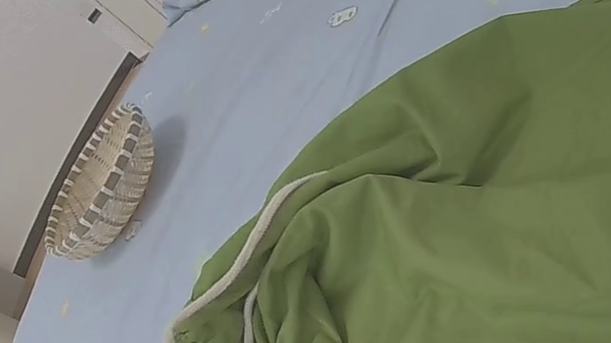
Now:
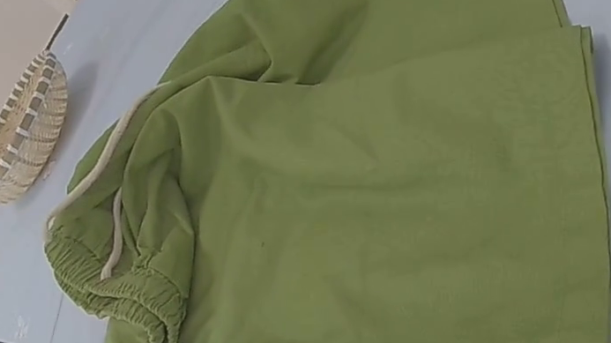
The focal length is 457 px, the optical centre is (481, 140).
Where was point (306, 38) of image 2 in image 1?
[474, 134]
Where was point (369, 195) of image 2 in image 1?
[579, 322]
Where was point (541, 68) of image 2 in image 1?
out of view
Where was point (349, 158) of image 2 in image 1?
[559, 283]
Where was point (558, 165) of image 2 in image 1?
out of view
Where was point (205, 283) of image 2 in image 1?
out of view
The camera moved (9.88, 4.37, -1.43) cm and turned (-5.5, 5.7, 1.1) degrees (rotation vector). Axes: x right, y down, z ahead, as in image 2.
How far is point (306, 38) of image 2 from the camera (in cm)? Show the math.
In image 1: (474, 134)
Lens distortion: too large to triangulate
Estimated depth: about 34.0 cm
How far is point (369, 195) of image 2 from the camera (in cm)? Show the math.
In image 1: (579, 322)
Lens distortion: too large to triangulate
Estimated depth: about 27.0 cm
